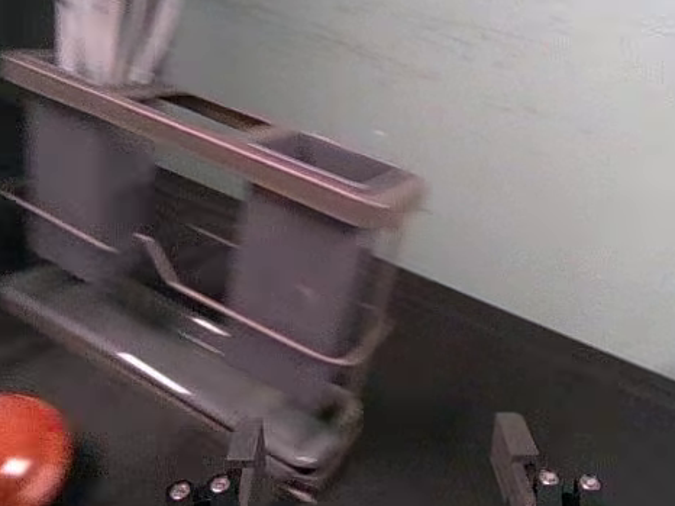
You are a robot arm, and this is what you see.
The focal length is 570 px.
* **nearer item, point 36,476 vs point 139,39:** point 36,476
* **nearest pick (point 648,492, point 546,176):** point 648,492
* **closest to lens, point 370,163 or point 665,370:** point 370,163
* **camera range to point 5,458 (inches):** 9.8
